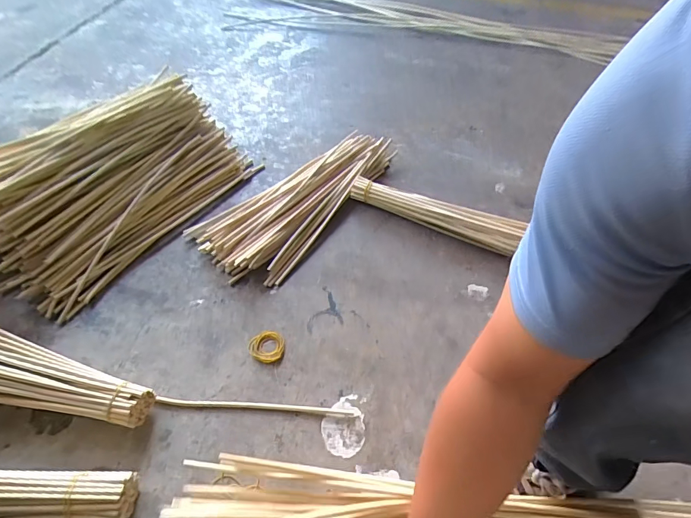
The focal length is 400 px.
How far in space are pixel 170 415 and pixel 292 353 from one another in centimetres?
19.0

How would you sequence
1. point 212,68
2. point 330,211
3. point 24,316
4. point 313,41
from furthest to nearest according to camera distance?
1. point 313,41
2. point 212,68
3. point 330,211
4. point 24,316

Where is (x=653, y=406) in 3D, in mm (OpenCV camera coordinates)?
(198, 95, 258)

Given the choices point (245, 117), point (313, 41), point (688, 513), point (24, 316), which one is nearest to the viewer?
point (688, 513)

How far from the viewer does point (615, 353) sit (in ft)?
0.89

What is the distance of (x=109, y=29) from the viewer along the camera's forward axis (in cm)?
121.0

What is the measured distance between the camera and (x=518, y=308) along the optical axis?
0.982 ft

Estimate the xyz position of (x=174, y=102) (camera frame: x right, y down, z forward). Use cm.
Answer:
(-35.8, -32.8, 84.0)

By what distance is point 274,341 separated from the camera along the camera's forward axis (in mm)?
645

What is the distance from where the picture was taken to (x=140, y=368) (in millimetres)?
600

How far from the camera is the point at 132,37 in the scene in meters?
1.19

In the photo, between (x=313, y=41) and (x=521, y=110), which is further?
(x=313, y=41)

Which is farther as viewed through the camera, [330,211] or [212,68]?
[212,68]

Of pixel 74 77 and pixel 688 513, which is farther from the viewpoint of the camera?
pixel 74 77

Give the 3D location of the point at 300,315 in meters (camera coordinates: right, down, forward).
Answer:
(-0.077, 0.096, 0.679)

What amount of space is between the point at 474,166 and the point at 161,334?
777 mm

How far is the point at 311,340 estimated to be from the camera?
2.139 ft

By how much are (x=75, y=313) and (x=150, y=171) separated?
295 millimetres

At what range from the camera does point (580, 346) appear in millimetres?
267

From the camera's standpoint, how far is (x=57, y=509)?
0.45 meters

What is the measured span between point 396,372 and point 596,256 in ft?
1.46

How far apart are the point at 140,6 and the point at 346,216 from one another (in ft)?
3.64

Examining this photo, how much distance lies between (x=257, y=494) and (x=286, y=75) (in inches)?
41.92
